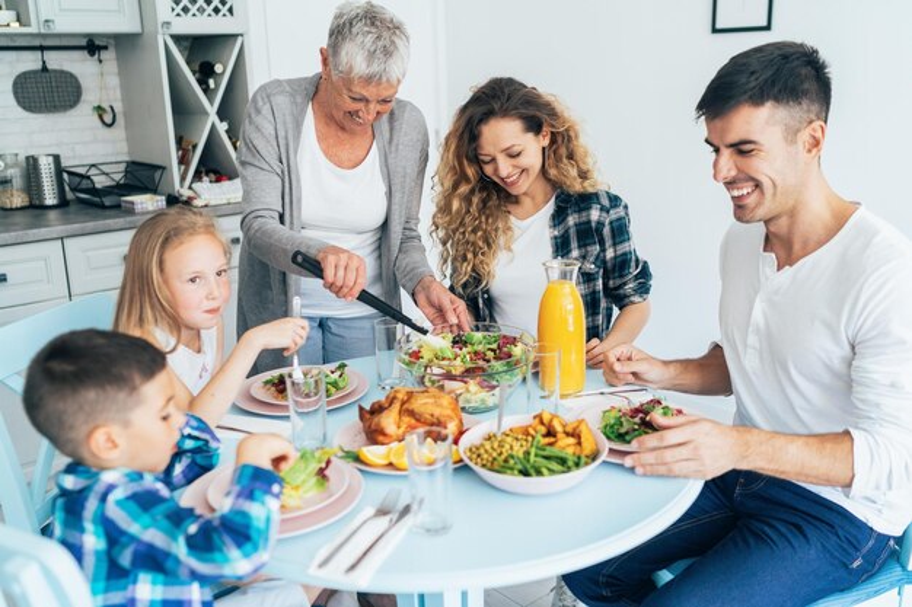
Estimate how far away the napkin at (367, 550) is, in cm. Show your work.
Opposite edges: (332, 581), (410, 503)
True size ≈ 15.3 cm
Size in the image = √((410 − 332)² + (581 − 503)²) = 110 px
Focal length ≈ 800 px
Depth = focal length × true size ÷ size in the image = 800 × 15.3 ÷ 110 = 111.3 cm
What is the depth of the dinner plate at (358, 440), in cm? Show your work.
Opposite edges: (337, 432), (476, 425)
True size ≈ 25.4 cm
Size in the image = √((476 − 337)² + (432 − 425)²) = 139 px
Depth = focal length × true size ÷ size in the image = 800 × 25.4 ÷ 139 = 146.2 cm
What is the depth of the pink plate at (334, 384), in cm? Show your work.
Opposite edges: (249, 390), (354, 379)
True size ≈ 22.4 cm
Size in the image = √((354 − 249)² + (390 − 379)²) = 106 px
Depth = focal length × true size ÷ size in the image = 800 × 22.4 ÷ 106 = 169.1 cm
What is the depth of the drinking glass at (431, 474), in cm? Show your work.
Opposite edges: (429, 427), (429, 534)
True size ≈ 15.6 cm
Size in the image = 534 − 427 = 107 px
Depth = focal length × true size ÷ size in the image = 800 × 15.6 ÷ 107 = 116.6 cm
